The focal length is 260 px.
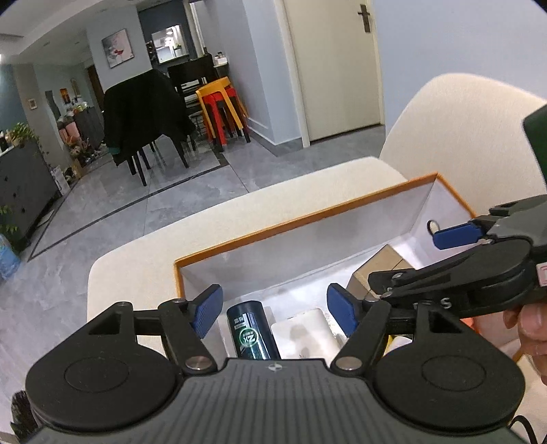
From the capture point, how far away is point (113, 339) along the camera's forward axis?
61 mm

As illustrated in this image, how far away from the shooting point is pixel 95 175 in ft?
8.74

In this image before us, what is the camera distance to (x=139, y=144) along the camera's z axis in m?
1.66

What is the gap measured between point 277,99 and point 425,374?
5.767 feet

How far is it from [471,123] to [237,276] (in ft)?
1.29

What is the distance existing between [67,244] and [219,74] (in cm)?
205.9

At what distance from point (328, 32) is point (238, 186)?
1.26m

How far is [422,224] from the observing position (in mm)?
302

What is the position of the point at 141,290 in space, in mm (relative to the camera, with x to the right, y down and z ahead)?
(-191, 89, 322)

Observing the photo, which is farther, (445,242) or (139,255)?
(139,255)

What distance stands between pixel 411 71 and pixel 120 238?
1.63 m

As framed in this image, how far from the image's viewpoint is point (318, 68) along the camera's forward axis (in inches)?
59.46

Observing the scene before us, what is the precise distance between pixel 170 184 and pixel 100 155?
9.849ft

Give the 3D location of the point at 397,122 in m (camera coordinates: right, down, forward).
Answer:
(0.236, -0.203, 0.424)

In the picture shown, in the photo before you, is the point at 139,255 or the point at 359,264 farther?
the point at 139,255

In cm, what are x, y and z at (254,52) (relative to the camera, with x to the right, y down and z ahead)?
(-12.9, -109.8, 133.1)

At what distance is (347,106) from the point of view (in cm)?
175.8

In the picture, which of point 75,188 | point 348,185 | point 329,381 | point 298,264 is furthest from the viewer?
point 75,188

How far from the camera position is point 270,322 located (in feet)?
0.91

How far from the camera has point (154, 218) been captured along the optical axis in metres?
1.46

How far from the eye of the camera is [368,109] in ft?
6.03

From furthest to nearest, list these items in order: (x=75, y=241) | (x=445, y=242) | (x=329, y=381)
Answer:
(x=75, y=241)
(x=445, y=242)
(x=329, y=381)

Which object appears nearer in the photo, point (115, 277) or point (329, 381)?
point (329, 381)
